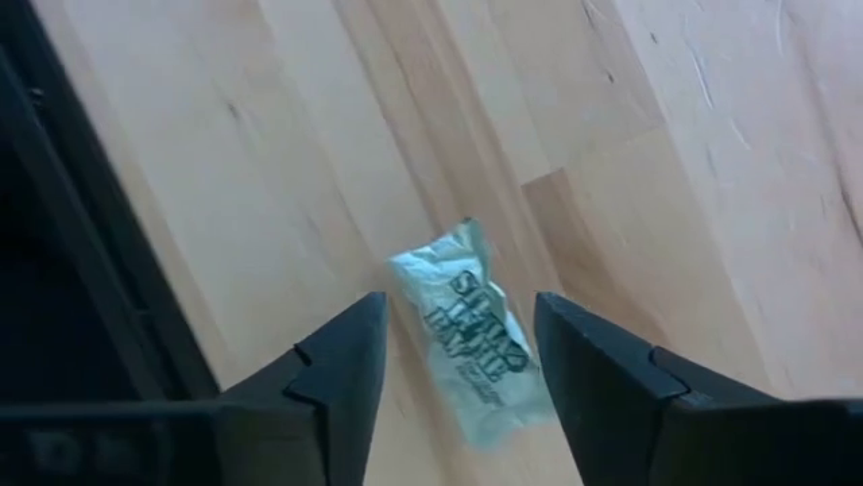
How distant is the pale green Stevia packet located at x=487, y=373 from the gripper fingertips? Measure in centimeters.
Approximately 2.0 cm.
